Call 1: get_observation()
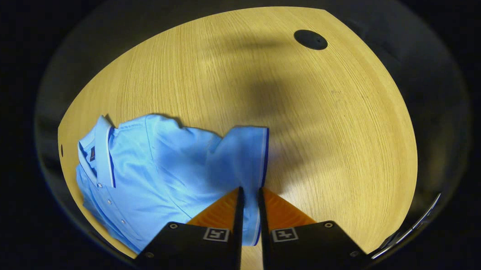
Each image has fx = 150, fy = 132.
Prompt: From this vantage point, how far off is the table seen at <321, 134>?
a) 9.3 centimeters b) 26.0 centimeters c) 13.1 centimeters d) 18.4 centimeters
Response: c) 13.1 centimeters

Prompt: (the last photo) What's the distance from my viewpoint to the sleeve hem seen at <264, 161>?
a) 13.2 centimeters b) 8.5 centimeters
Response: a) 13.2 centimeters

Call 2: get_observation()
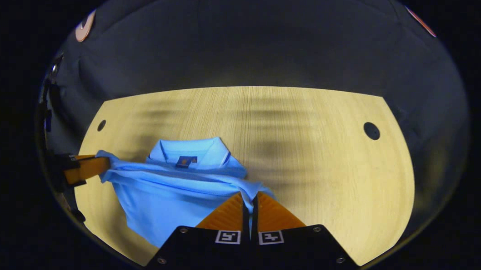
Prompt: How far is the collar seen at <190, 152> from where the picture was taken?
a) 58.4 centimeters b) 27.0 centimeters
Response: b) 27.0 centimeters

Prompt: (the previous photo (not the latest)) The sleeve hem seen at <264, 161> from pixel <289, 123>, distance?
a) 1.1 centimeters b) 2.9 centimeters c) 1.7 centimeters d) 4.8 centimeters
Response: d) 4.8 centimeters

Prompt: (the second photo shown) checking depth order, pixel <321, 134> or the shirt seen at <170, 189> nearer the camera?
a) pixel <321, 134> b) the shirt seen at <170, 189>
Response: b) the shirt seen at <170, 189>

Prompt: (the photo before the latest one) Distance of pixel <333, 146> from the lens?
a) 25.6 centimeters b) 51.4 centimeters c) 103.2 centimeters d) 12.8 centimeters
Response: d) 12.8 centimeters

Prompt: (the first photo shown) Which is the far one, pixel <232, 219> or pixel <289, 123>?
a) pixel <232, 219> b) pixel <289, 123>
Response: b) pixel <289, 123>

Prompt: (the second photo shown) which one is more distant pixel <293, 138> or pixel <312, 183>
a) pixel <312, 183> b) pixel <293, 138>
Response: b) pixel <293, 138>

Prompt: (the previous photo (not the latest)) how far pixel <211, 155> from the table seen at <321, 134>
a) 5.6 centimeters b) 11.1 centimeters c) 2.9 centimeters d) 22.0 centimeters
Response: b) 11.1 centimeters

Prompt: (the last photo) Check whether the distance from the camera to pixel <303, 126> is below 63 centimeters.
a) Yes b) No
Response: a) Yes

